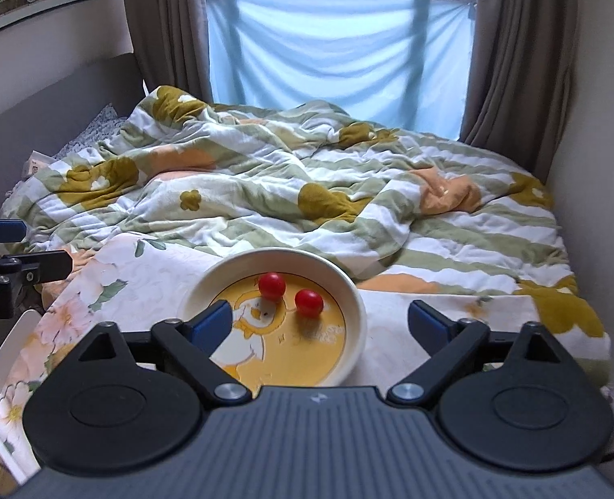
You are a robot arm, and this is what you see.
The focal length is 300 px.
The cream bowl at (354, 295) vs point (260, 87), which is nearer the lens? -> the cream bowl at (354, 295)
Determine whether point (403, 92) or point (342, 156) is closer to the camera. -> point (342, 156)
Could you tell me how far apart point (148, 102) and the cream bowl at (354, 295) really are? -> 1133 millimetres
